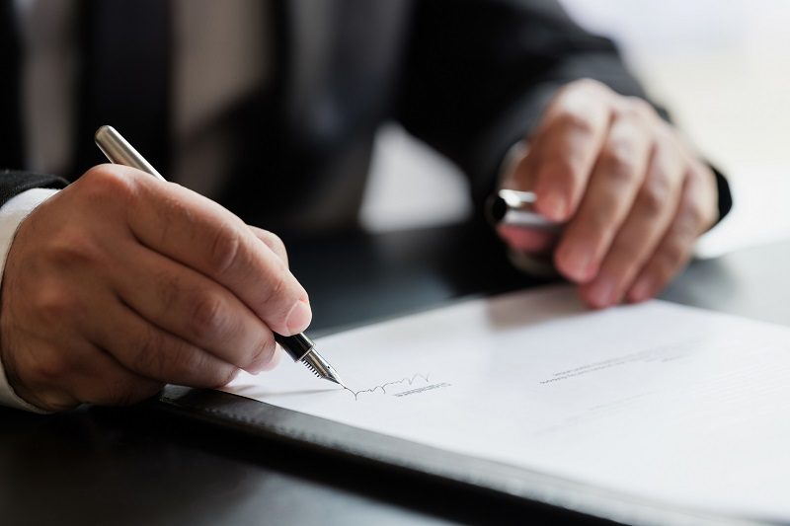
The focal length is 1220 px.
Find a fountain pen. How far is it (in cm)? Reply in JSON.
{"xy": [139, 162], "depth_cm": 42.7}
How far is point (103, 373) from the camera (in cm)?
40.0
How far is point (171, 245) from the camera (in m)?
0.39
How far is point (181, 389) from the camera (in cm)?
41.5
